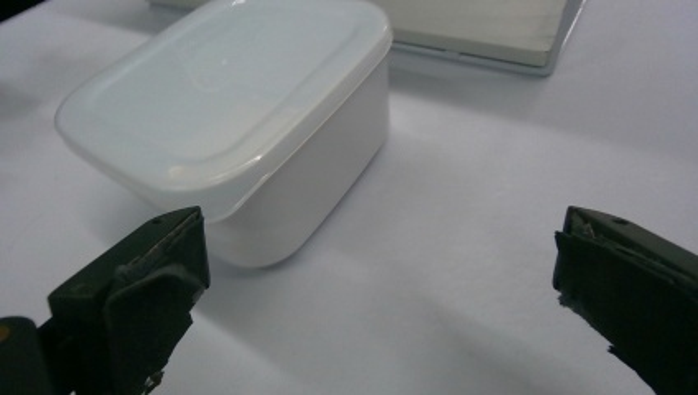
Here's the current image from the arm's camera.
<question>Does the gap between the lens and point (264, 191) exceed 6.4 centimeters? Answer yes or no.</question>
<answer>Yes</answer>
<question>Distance from point (550, 196) to point (287, 372)? No need to be exact.</question>
<answer>About 13 centimeters, straight-line.</answer>
<question>Estimate the depth separation of point (575, 66) relative to point (287, 372). No need to be exact.</question>
<answer>8 centimeters.</answer>
<question>Would point (550, 196) be farther from the viewpoint than point (437, 73)? Answer yes or no.</question>
<answer>No</answer>
<question>How far does point (649, 341) lie from the point of view of this shot? No need to be exact.</question>
<answer>Point (649, 341) sits about 7 centimeters away.</answer>
<question>Is the gap between the camera and point (697, 241) smaller than 20 centimeters? Answer yes or no.</question>
<answer>Yes</answer>
<question>How far is it from point (437, 73) over to point (649, 341)? No need to be exact.</question>
<answer>It comes to 19 centimeters.</answer>
